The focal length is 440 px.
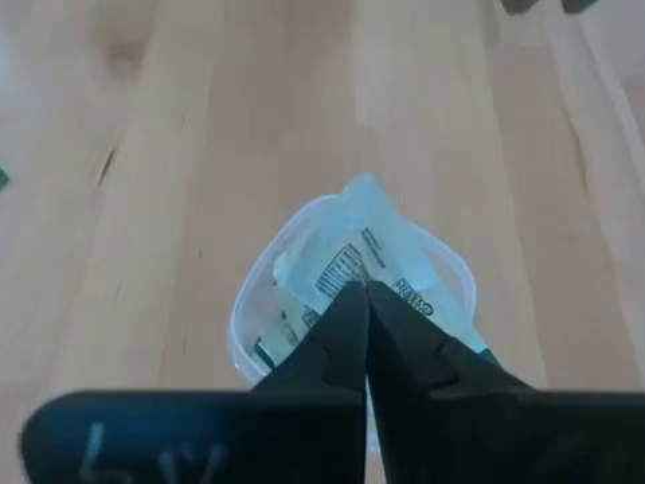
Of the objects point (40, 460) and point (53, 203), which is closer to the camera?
point (40, 460)

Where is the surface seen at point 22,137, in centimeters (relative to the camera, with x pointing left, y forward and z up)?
(18.1, 25.7, 6.3)

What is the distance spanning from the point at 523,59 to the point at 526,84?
24 millimetres

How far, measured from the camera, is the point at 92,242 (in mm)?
230

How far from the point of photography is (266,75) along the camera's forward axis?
28.8 centimetres

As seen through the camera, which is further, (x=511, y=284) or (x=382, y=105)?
(x=382, y=105)

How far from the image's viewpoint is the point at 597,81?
0.987 ft

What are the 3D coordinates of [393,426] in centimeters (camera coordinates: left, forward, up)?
(-1.2, 7.5, -3.2)

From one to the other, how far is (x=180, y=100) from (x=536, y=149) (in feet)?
0.749

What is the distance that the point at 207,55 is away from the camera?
0.293 m

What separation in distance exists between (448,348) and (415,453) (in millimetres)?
17

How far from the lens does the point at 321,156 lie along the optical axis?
0.261 m

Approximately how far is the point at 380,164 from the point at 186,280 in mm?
131

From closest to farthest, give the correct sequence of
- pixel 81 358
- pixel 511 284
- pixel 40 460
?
pixel 40 460 → pixel 81 358 → pixel 511 284

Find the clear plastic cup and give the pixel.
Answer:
(254, 303)

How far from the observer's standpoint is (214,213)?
0.792 ft

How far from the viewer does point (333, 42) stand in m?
0.305

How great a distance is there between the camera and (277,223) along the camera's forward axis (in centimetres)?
24.0
